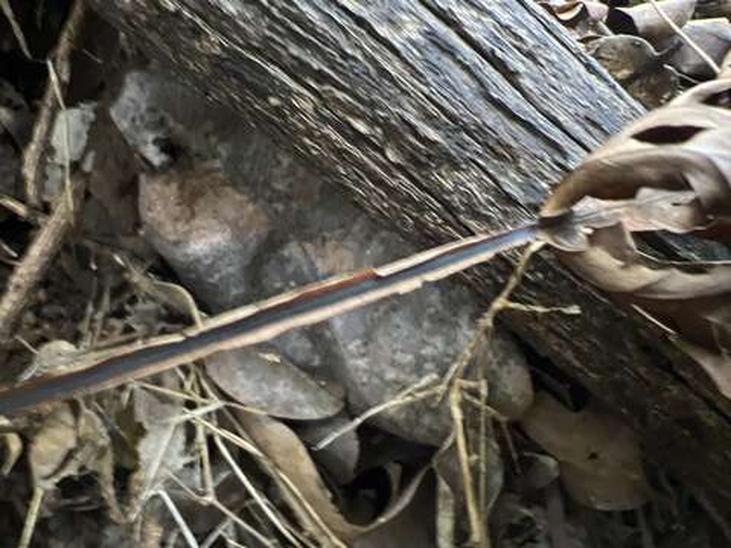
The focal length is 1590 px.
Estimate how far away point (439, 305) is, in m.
0.56
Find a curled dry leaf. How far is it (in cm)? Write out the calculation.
Position in the image: (314, 486)
Opposite edges: (238, 416), (383, 524)
Span in pixels = sqrt((383 - 238)**2 + (524 - 416)**2) = 181 px
Physical span ~ 6.4 cm
Distance = focal length * physical span / span in pixels = 1590 * 6.4 / 181 = 56.2 cm
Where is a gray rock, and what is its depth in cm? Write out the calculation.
Position in the image: (306, 250)
Opposite edges: (118, 113), (517, 411)
Span in pixels = sqrt((517 - 118)**2 + (411 - 113)**2) = 498 px
Physical span ~ 18.2 cm
Distance = focal length * physical span / span in pixels = 1590 * 18.2 / 498 = 58.1 cm
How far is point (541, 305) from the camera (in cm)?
52.5
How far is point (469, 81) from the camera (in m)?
0.51
